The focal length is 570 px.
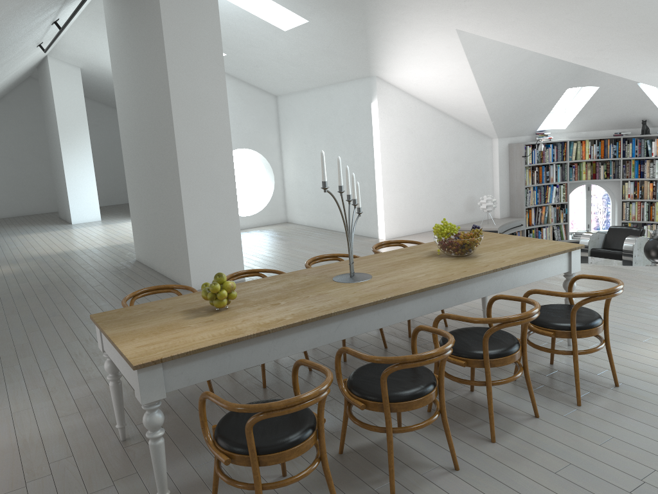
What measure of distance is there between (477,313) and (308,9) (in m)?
4.36

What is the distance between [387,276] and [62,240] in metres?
10.0

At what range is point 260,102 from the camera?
11526 millimetres

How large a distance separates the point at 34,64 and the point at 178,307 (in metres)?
12.5

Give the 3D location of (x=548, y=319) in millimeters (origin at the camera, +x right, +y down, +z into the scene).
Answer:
(1402, 571, 3639)

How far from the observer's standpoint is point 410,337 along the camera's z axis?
486cm

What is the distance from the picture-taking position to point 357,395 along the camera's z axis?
112 inches

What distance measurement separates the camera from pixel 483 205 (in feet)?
32.5

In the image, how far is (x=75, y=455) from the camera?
3349 mm

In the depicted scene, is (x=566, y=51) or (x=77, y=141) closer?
(x=566, y=51)

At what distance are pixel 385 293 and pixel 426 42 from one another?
482 cm

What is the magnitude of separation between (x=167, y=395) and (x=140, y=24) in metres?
4.99

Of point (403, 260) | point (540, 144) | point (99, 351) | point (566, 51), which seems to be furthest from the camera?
point (540, 144)

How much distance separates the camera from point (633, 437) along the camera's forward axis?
3124 mm

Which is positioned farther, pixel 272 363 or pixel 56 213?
pixel 56 213

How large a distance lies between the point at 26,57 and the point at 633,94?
10546 millimetres

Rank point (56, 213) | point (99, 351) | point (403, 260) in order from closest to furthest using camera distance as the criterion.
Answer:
point (403, 260) < point (99, 351) < point (56, 213)

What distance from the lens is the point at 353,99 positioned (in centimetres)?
951

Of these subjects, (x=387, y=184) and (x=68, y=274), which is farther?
(x=387, y=184)

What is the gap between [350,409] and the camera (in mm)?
3001

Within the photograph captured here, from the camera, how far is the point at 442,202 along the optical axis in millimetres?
9941

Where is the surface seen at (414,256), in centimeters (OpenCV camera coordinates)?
(65, 20, 432)

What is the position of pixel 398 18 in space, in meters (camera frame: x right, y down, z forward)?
(0.83, -2.52, 6.78)
